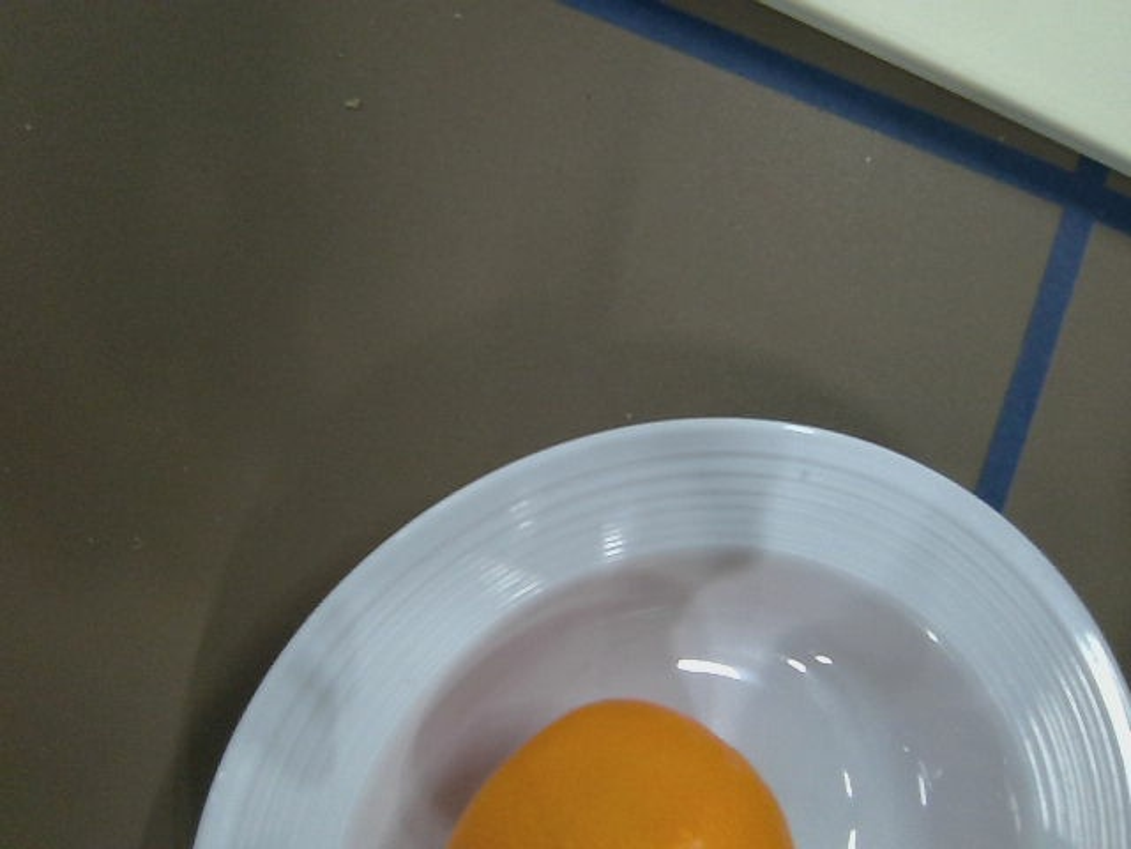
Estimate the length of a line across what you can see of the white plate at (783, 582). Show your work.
Physical span ≈ 18.1 cm
Edge pixels: (297, 634), (1098, 634)
Apparent span = 1098 - 297 = 801 px
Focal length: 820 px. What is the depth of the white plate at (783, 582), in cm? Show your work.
Distance = focal length * physical span / apparent span = 820 * 18.1 / 801 = 18.5 cm
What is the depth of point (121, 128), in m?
0.191
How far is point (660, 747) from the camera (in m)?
0.149
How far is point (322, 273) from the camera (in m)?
0.199
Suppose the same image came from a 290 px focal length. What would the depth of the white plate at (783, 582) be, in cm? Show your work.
Distance = focal length * physical span / apparent span = 290 * 18.1 / 801 = 6.6 cm
